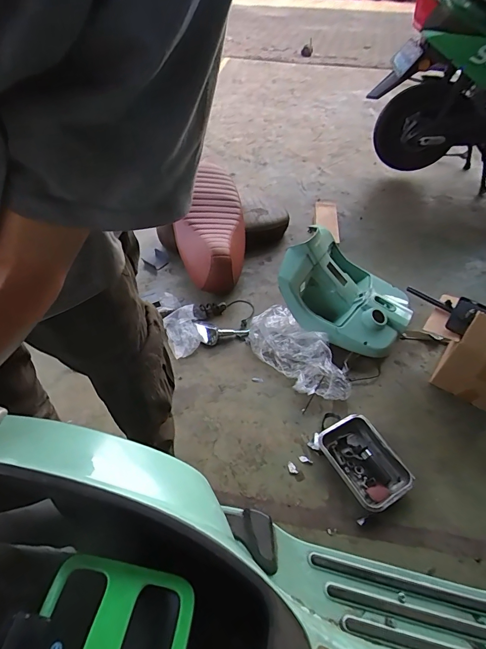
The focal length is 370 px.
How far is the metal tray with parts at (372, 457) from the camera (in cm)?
111.4
